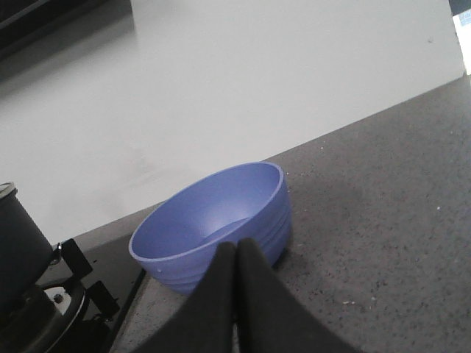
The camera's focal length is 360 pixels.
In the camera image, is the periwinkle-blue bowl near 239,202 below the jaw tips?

no

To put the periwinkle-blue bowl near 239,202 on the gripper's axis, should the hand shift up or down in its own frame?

down

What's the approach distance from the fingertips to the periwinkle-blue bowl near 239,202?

10.0 in

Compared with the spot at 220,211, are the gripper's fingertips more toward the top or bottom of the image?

bottom

